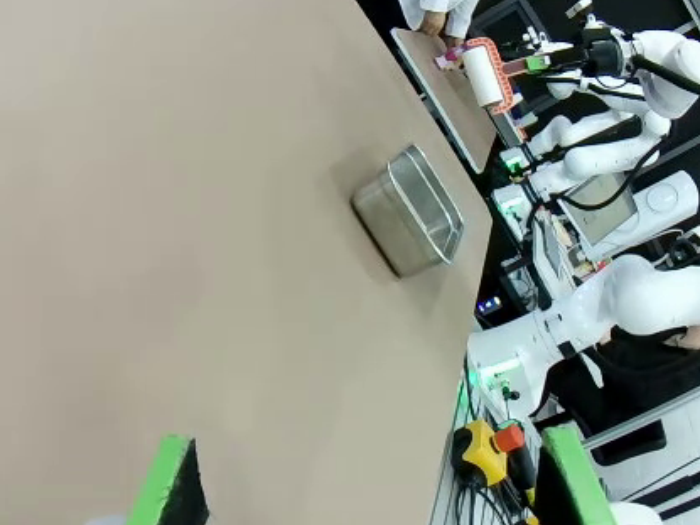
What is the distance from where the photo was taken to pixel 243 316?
1.288 feet

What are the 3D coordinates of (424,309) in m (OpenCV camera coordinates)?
(0.081, 0.051, 0.665)

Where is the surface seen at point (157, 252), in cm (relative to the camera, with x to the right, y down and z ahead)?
(-11.4, -0.6, 35.2)

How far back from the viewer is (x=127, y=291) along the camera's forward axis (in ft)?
1.039

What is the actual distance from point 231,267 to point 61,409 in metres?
0.181

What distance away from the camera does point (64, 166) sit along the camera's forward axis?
31.6 cm

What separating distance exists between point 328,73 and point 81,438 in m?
0.638

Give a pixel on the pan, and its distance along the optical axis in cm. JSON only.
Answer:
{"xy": [409, 210], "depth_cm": 60.1}

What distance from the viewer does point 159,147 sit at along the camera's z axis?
400mm

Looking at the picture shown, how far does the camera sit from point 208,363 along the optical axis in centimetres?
34.4

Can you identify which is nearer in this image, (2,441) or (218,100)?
(2,441)

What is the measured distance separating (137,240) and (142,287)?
0.032 metres

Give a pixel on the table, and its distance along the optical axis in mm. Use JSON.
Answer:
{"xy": [78, 203], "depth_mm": 314}

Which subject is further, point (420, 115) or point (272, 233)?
point (420, 115)

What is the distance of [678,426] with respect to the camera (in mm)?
3034

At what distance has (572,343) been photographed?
107.4 centimetres

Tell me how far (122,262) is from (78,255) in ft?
0.101

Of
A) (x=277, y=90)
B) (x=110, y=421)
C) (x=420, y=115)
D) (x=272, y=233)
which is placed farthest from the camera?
(x=420, y=115)

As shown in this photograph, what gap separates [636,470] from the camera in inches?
114.94
